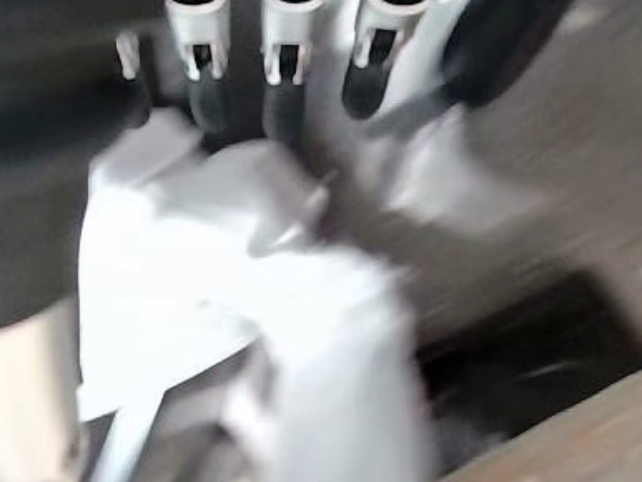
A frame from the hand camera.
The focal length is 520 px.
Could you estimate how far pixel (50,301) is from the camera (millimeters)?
Approximately 68 mm
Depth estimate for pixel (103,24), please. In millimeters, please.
Approximately 53 mm
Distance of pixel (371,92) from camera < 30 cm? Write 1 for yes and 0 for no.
1
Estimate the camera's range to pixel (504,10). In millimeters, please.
Approximately 450 mm
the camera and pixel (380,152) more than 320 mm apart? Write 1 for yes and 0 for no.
1
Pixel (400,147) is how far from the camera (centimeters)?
Approximately 53.3 cm
